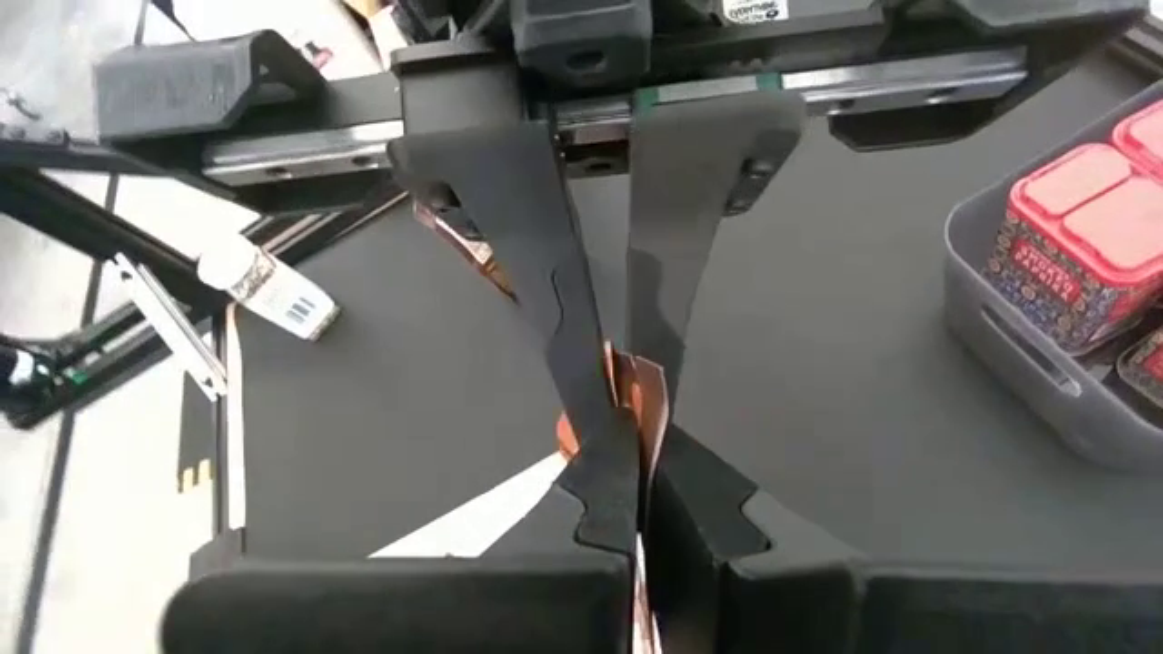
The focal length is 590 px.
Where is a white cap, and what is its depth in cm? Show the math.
Position in the image: (228, 257)
Edges: (210, 284), (244, 237)
Apparent size = sqrt((244 - 210)^2 + (284 - 237)^2) = 58 px
True size ≈ 4.5 cm
Distance from the camera = focal length * true size / apparent size = 590 * 4.5 / 58 = 45.8 cm
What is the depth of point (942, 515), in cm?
30.2
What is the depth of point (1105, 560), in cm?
27.1
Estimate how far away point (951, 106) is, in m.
0.129
